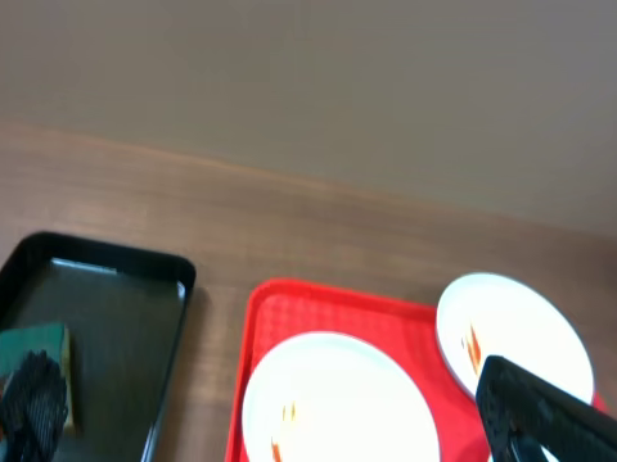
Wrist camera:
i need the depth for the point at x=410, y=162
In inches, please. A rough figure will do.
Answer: It's 26in away.
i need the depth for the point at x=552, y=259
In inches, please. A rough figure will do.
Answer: It's 27in away.
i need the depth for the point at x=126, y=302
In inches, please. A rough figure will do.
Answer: It's 17in away.
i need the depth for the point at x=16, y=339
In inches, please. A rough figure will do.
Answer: It's 14in away.
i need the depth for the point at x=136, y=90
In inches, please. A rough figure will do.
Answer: It's 22in away.
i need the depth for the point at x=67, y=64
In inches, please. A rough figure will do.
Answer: It's 21in away.
